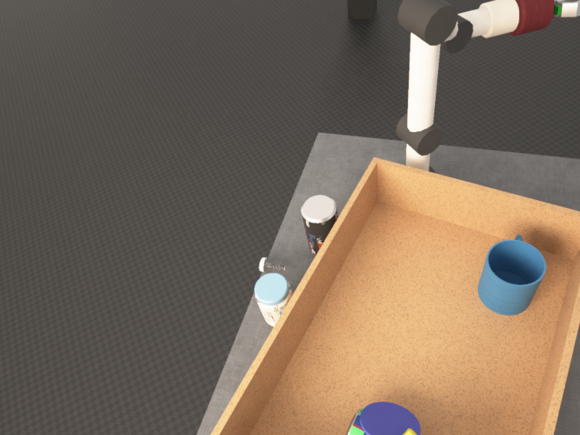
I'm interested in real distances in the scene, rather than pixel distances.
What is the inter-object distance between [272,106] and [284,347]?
6.889 feet

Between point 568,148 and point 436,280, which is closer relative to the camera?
point 436,280

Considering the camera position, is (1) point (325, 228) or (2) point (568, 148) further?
(2) point (568, 148)

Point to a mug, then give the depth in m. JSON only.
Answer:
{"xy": [512, 270], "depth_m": 0.866}

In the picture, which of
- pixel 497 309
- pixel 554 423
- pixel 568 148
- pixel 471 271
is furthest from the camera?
pixel 568 148

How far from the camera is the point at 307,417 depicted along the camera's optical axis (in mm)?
782

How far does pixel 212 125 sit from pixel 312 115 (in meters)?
0.558

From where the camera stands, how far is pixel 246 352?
0.870 m

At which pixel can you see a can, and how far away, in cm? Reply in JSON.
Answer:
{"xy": [318, 220], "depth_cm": 87.4}

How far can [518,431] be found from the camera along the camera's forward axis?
72.1cm

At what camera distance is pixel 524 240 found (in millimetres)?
899

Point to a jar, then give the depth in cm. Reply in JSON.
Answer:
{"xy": [272, 296], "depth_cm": 82.0}

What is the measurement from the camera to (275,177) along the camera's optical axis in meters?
2.377

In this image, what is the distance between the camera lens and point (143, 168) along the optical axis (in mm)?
2574

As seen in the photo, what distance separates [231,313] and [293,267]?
1.061 metres

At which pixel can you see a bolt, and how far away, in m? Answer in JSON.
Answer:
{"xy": [270, 265], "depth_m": 0.952}

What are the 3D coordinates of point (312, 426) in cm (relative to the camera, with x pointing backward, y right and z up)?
(-77.2, 3.5, -33.4)

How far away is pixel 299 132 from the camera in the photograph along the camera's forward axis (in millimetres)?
2551

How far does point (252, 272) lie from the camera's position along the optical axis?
2.059 meters

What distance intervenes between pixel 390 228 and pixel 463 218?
14.1cm

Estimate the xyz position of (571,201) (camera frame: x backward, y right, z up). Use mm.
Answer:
(-955, 556, 32)
